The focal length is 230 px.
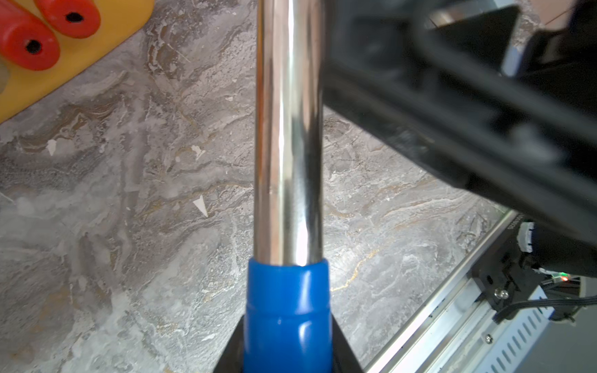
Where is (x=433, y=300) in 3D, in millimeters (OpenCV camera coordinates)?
(151, 120, 267)

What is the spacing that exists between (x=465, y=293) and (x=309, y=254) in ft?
1.02

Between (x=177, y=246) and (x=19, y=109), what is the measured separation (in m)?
0.15

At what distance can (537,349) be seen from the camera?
0.961ft

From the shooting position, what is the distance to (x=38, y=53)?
113 millimetres

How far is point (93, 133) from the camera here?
19.4 centimetres

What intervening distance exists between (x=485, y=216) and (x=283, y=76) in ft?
1.12

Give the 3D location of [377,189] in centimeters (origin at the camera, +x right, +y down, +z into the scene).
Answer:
(8.7, 0.4, 26.3)

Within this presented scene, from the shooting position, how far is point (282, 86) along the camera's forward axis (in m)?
0.06

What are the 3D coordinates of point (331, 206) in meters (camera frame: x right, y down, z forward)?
(0.034, 0.020, 0.246)

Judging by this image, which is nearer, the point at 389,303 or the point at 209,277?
the point at 209,277

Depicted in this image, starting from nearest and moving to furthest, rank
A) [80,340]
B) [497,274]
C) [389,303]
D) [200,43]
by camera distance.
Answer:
[80,340] < [200,43] < [389,303] < [497,274]

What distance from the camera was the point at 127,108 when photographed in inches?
8.02

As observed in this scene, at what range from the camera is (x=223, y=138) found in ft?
0.73

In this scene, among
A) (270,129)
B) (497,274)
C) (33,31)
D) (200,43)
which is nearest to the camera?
(270,129)

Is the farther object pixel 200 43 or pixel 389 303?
pixel 389 303

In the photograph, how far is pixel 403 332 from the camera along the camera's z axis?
0.827 ft

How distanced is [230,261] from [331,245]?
102 millimetres

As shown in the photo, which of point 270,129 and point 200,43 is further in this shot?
point 200,43

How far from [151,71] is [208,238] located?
158 millimetres

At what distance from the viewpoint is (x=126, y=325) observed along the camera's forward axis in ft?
0.60

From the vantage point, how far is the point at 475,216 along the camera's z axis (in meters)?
0.30

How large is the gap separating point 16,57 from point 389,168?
295 millimetres
